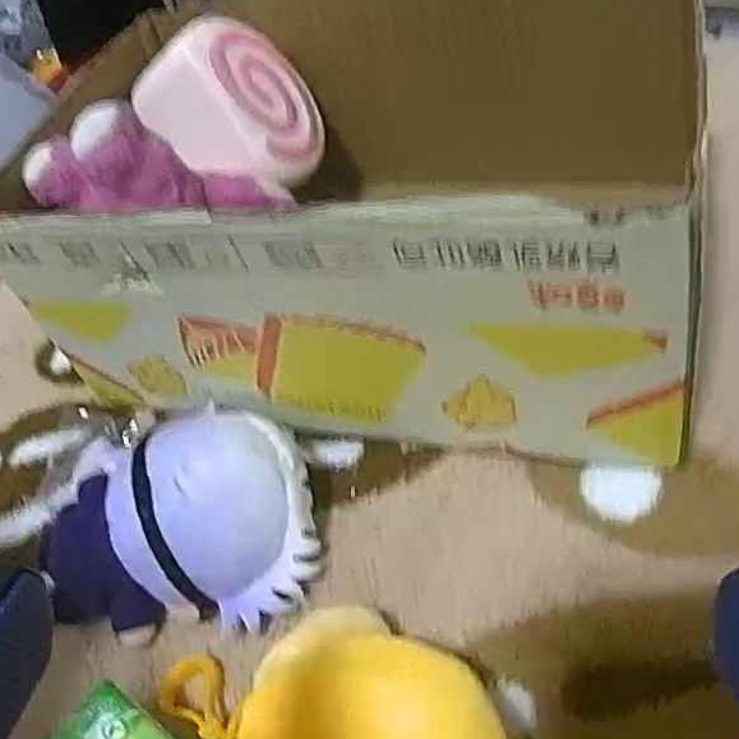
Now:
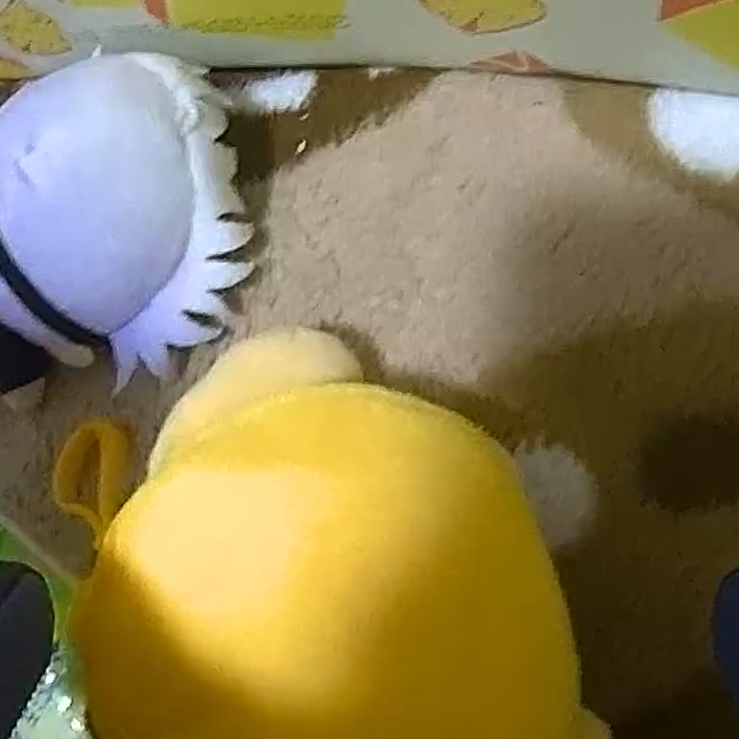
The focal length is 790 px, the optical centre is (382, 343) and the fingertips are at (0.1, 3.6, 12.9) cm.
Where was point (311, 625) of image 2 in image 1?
out of view
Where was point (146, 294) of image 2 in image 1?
[251, 576]
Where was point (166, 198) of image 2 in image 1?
[272, 516]
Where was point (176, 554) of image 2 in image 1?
[284, 719]
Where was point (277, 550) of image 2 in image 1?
[347, 717]
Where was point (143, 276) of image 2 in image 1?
[251, 564]
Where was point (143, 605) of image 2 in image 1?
out of view
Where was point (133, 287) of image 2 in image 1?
[243, 571]
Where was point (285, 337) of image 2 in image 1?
[345, 609]
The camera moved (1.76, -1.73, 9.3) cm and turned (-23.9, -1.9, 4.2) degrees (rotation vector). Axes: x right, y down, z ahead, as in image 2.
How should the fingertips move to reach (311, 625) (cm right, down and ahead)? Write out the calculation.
Match in image 1: out of view, so can't triangulate
Estimated depth: about 10.5 cm
Right of the camera: about -1.0 cm
Down from the camera: about 3.9 cm
From the fingertips = (right, down, depth) - fingertips = (-1.0, 3.9, 10.5) - (0.1, 3.6, 12.9) = (-1.1, 0.3, -2.4) cm
Would closing now pinch that exact spot? yes
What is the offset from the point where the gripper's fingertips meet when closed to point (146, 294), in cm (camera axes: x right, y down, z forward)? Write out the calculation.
Match in image 1: (251, 576)
Lens distortion: small
With the camera's turn undone = (251, 576) rotated by (23.9, 1.9, -4.2) degrees = (287, 247)
Disparity in x = 287 - 146 = 141 px
Pixels from centre = 287 - 382 = -95 px
Depth = (focal length * move right - pixels from centre * move ahead) / disparity = (790 * 1.76 - (-95) * 9.3) / 141 = (1390.4 - (-883.5)) / 141 = 2273.9 / 141 = 16.1 cm
Right of the camera: about -5.0 cm
Down from the camera: about -1.0 cm
From the fingertips = (right, down, depth) - fingertips = (-5.0, -1.0, 16.1) - (0.1, 3.6, 12.9) = (-5.1, -4.6, 3.2) cm
Would closing now pinch that exact spot? no
